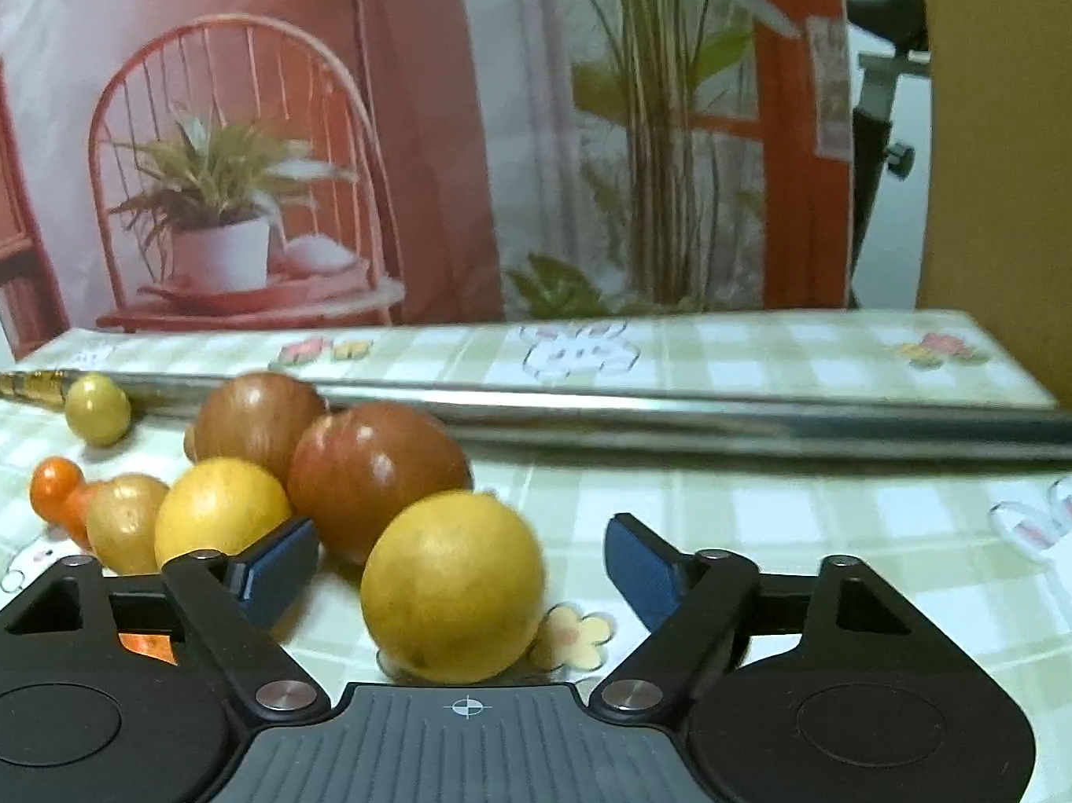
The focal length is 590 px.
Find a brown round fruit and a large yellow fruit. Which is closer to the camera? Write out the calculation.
Brown round fruit: pixel (367, 462), depth ≈ 20.3 cm
Large yellow fruit: pixel (454, 572), depth ≈ 15.0 cm
Comparison: 15.0 < 20.3
Closer: large yellow fruit
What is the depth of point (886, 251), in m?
0.764
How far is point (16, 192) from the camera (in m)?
0.656
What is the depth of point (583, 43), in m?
0.494
